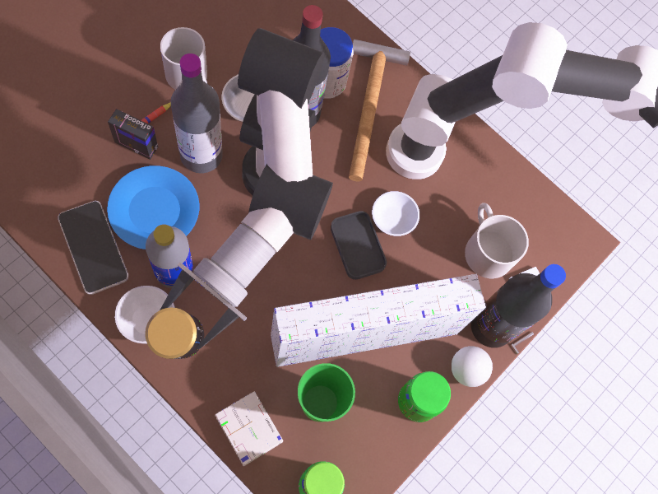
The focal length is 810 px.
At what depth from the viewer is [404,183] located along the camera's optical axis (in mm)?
1462

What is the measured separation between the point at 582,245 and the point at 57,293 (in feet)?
4.648

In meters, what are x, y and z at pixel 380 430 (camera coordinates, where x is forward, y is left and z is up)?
(1.312, -0.084, -0.298)

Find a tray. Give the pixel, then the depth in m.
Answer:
(358, 244), 1.411 m

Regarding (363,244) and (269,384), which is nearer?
(269,384)

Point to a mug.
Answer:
(178, 48)

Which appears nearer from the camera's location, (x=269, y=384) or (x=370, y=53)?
(x=269, y=384)

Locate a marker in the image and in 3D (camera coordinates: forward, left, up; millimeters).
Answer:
(156, 113), at (1447, 310, 240)

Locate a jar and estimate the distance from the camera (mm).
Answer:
(424,396), 1240 mm

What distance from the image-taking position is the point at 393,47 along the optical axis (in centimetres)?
155.5

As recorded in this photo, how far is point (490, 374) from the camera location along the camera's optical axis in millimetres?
1313

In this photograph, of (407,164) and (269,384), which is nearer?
(269,384)

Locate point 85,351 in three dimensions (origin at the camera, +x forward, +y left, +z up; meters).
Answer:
(2.153, 0.650, -0.278)

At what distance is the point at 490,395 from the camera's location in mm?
2220

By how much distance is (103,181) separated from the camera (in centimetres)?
140.7

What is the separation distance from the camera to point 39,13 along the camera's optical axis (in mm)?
1504

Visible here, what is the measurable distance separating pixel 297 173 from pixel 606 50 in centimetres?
188.5

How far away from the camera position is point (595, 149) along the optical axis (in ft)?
8.230

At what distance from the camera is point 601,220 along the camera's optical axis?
2430 mm

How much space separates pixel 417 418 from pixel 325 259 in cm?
31.3

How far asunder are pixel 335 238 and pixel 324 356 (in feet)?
0.687
